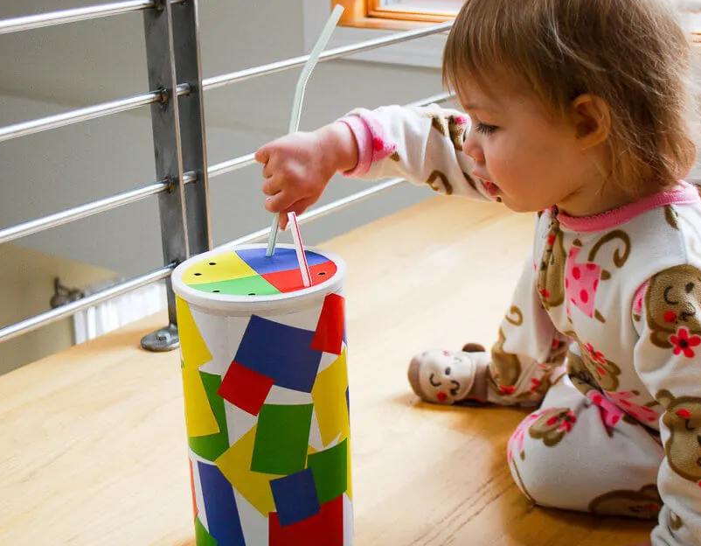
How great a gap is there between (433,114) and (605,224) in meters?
0.25

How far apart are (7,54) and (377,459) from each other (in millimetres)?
2581

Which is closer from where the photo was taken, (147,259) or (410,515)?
(410,515)

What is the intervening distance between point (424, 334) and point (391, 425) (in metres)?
0.27

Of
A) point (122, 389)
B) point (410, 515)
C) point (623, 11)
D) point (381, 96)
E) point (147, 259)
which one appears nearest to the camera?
point (623, 11)

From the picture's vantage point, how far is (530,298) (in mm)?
1149

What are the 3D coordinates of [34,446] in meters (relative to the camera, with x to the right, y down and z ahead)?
(-0.36, 0.20, 1.21)

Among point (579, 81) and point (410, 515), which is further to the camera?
point (410, 515)

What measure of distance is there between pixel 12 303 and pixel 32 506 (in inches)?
114

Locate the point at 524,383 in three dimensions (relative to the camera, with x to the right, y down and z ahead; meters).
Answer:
(0.21, 0.13, 1.23)

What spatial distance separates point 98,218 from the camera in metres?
3.25

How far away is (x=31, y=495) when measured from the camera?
111 cm

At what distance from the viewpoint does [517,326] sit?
1.17 meters

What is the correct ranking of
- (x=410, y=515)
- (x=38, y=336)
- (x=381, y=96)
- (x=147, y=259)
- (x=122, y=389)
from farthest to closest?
1. (x=38, y=336)
2. (x=147, y=259)
3. (x=381, y=96)
4. (x=122, y=389)
5. (x=410, y=515)

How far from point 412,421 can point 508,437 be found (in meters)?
0.12

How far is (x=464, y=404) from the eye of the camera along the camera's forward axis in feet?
4.21

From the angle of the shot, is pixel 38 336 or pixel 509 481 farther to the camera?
pixel 38 336

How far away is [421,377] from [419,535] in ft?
0.93

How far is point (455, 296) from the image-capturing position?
5.31 ft

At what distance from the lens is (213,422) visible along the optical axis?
0.87 meters

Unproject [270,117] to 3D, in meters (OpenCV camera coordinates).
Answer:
(-0.22, -0.42, 2.84)

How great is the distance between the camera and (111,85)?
10.1 ft

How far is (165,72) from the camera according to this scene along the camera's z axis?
1.40 metres
